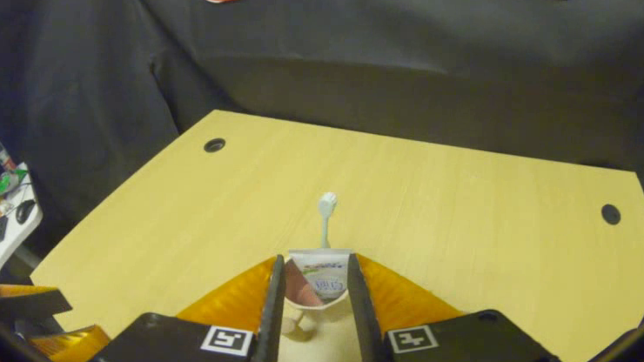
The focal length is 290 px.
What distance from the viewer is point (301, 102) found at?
0.582 m

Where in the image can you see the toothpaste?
(322, 276)

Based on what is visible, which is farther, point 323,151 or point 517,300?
point 323,151

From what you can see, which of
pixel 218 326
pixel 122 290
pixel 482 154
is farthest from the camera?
pixel 482 154

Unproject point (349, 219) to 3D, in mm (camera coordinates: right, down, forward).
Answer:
(41, 67, 422)

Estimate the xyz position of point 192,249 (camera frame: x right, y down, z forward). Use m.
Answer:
(-0.201, 0.130, 0.402)

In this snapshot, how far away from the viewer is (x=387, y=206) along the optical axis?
0.429 m

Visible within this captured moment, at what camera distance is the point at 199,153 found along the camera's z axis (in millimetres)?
599

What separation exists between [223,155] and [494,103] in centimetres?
54.8

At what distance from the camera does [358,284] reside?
0.390 ft

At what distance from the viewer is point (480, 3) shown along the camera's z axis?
0.968ft

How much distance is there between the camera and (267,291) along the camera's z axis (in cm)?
11.4

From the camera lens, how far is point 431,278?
0.327 meters

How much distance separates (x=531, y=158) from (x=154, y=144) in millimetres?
1007

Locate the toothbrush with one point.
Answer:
[325,215]

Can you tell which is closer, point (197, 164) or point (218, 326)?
point (218, 326)

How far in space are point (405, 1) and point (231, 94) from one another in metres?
0.495

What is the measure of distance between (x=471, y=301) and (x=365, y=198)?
0.808 ft

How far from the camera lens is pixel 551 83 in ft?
1.039
